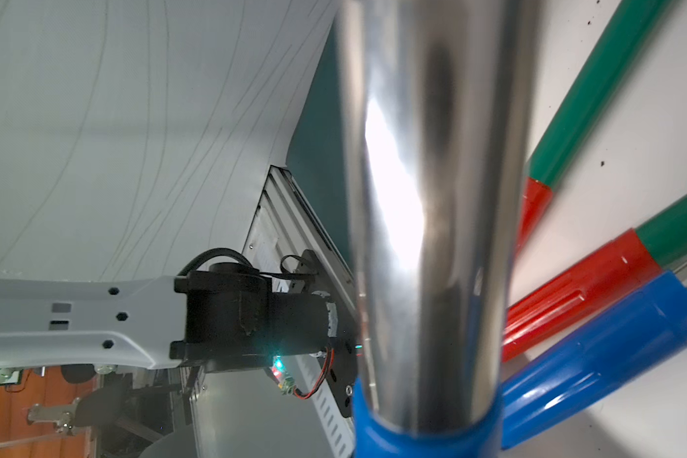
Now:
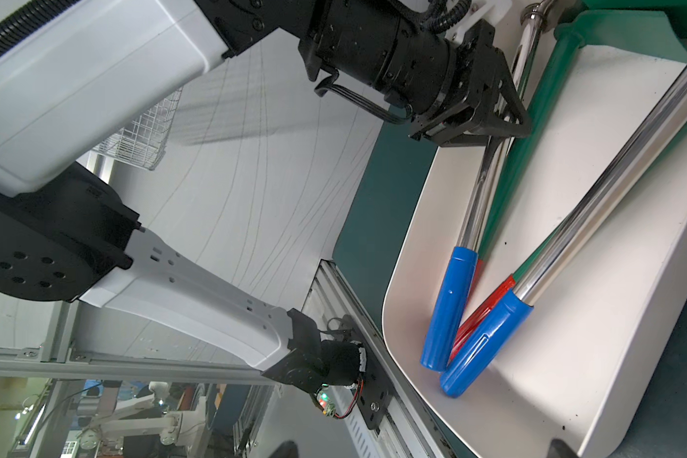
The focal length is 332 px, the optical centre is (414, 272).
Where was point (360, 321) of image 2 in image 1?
[328, 260]
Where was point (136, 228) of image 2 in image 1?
moved
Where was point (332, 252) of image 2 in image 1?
[286, 157]
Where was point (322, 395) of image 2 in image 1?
[276, 363]
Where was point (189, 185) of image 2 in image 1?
[15, 17]
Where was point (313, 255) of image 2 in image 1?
[259, 159]
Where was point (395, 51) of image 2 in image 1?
out of view
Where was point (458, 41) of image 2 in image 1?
out of view
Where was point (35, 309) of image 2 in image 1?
out of view
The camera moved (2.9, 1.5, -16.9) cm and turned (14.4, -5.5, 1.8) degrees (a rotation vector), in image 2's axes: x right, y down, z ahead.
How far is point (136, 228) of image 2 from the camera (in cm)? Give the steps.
Match in image 1: it moved, so can't triangulate
Depth ≈ 28.3 cm
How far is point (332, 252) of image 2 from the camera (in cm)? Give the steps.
Match in image 1: (286, 157)
Lens distortion: small
Without the rotation = (286, 157) rotated by (-14.4, 5.5, -1.8) degrees = (325, 250)
Parallax in x = 325 − 332 = -7 px, too small to triangulate
Depth ≈ 70.6 cm
